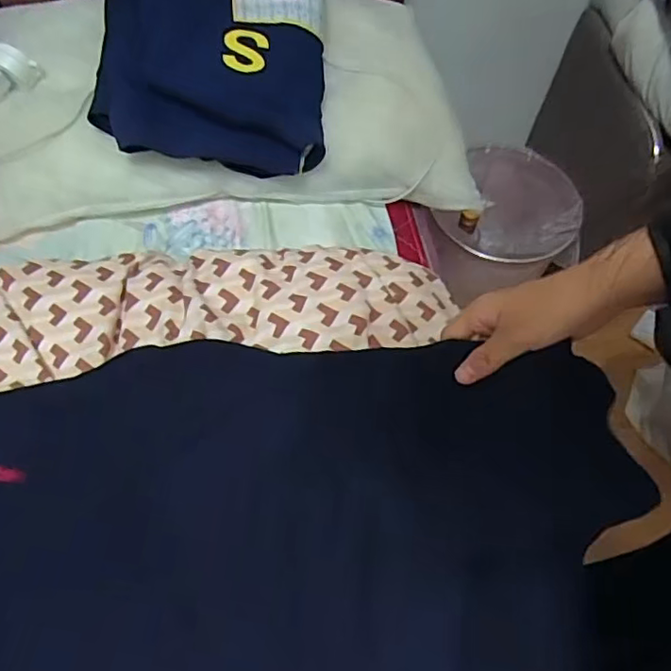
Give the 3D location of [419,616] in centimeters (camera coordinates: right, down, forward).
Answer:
(4.9, 16.7, 35.9)

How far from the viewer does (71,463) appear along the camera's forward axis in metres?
0.410

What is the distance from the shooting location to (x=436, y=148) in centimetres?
70.5

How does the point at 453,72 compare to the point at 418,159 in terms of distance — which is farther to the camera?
the point at 453,72

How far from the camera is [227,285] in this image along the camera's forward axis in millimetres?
544

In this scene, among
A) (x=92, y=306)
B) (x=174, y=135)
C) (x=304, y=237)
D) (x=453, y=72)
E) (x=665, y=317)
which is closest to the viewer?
(x=665, y=317)

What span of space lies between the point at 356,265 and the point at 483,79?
0.849 m

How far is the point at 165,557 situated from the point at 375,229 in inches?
17.92

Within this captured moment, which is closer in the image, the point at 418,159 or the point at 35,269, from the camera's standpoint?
the point at 35,269

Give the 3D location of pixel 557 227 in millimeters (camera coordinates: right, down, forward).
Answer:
(357, -175, 975)

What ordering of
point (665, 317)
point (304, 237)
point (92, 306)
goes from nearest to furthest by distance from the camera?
point (665, 317)
point (92, 306)
point (304, 237)

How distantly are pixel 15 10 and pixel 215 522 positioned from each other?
0.724 m

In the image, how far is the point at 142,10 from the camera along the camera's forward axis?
62.6 centimetres

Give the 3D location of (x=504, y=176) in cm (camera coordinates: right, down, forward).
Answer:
(30.7, -29.2, 109.6)

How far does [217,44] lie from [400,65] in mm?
241

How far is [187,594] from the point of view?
361 mm

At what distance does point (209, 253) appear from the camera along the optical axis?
0.571 metres

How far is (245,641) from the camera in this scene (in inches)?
13.85

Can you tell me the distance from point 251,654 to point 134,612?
75 mm

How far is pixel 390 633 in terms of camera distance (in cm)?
35.4

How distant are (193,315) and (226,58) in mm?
289

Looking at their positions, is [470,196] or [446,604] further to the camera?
[470,196]

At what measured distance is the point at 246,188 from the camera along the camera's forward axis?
2.179 ft
